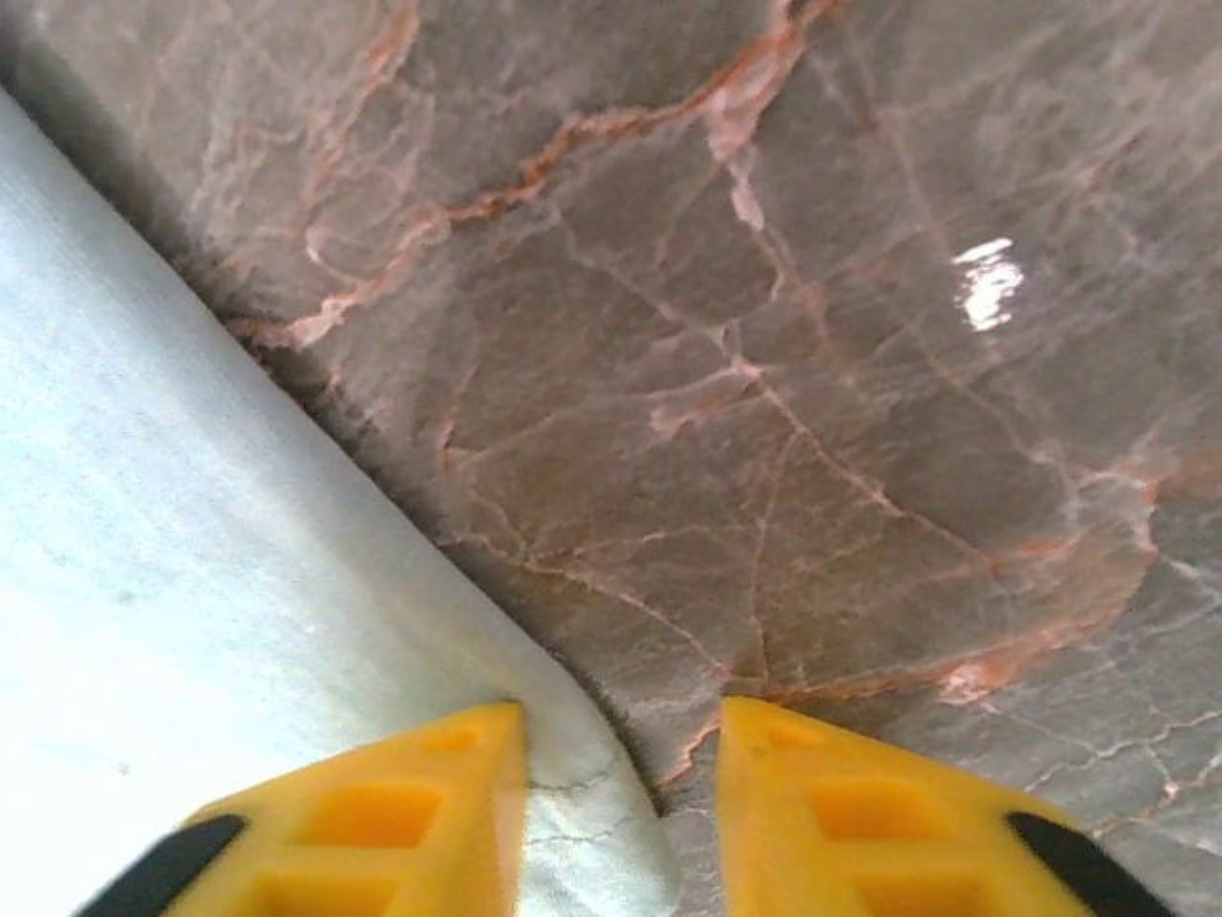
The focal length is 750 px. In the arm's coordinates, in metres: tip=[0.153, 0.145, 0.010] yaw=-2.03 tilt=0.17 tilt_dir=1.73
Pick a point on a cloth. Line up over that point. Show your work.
Cloth: pixel (226, 616)
Going straight down, the gripper lands at: (621, 733)
Offset right in the image ≈ -0.043 m
Offset up in the image ≈ 0.020 m
Image right, in the arm's axes = (cos(yaw), sin(yaw)) = (cos(-2.03), sin(-2.03)) = (-0.443, -0.896)
Image up, in the arm's axes = (-sin(yaw), cos(yaw)) = (0.896, -0.443)
Move = offset right × image right + offset up × image up = -0.043 × (-0.443, -0.896) + 0.020 × (0.896, -0.443) = (0.037, 0.030) m
Target = tip + move = (0.153, 0.145) + (0.037, 0.030) = (0.190, 0.175) m
Length of the move = √(0.037² + 0.030²) = 0.048 m
Lined up to begin with (within 0.02 m)? 0.048 ≥ 0.02, so no
